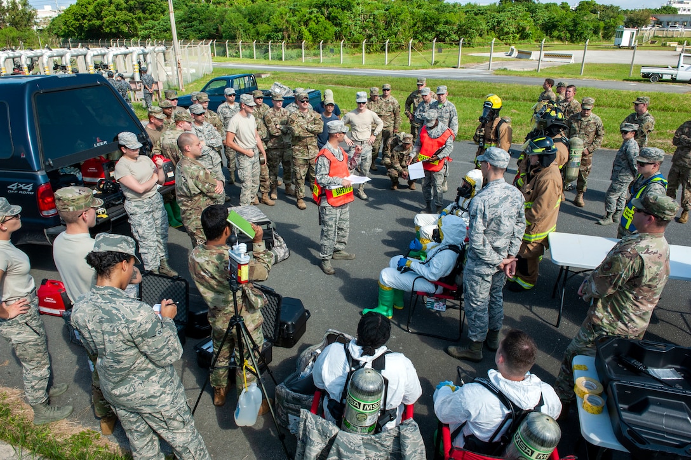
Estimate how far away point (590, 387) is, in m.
3.179
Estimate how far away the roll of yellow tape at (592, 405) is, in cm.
304.3
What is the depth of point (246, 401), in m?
3.418
